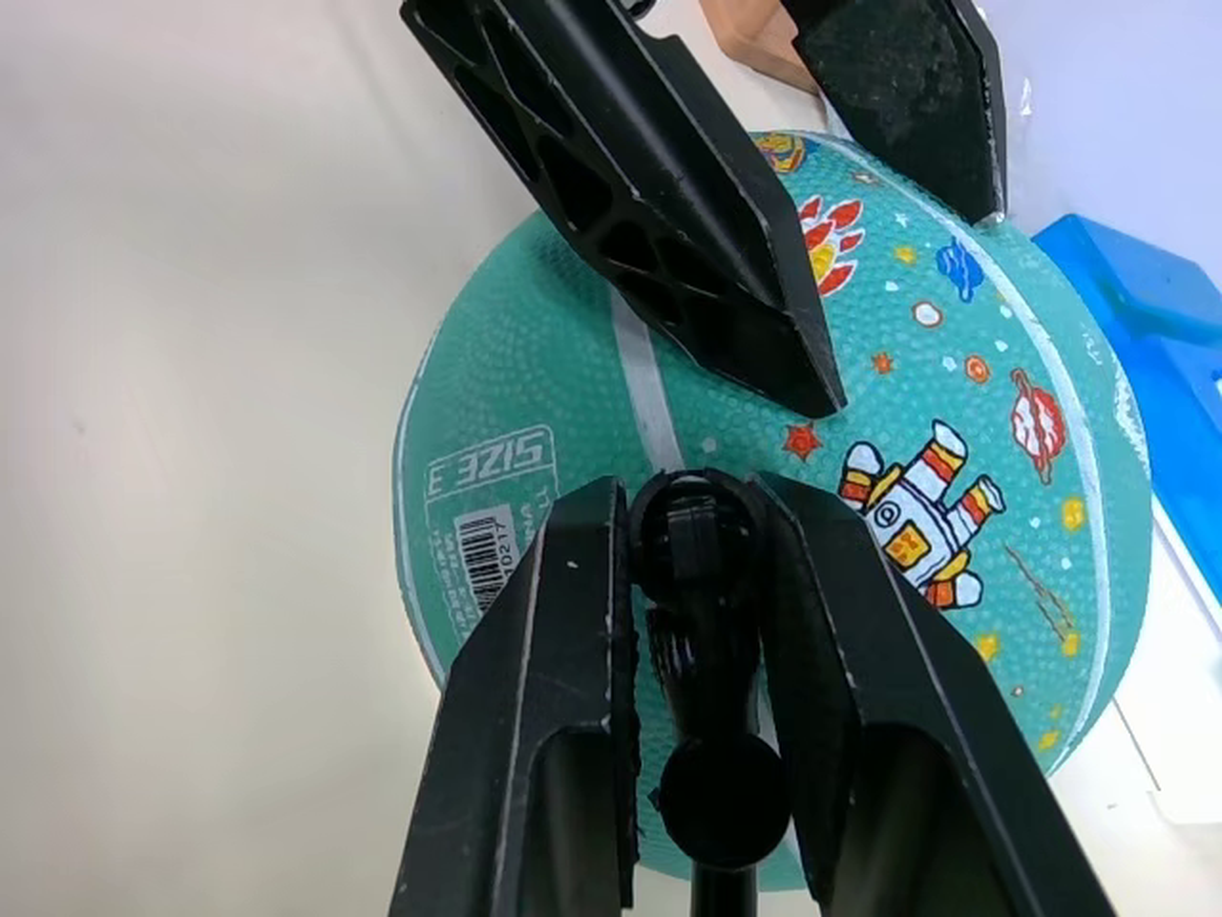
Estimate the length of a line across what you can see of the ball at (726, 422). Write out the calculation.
Real span ≈ 12.9 cm
Endpoints: (417, 377), (1148, 485)
Apparent span = √((1148 - 417)² + (485 - 377)²) = 739 px
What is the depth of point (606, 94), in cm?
10.0
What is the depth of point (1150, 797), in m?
0.364
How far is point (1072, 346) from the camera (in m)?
0.122
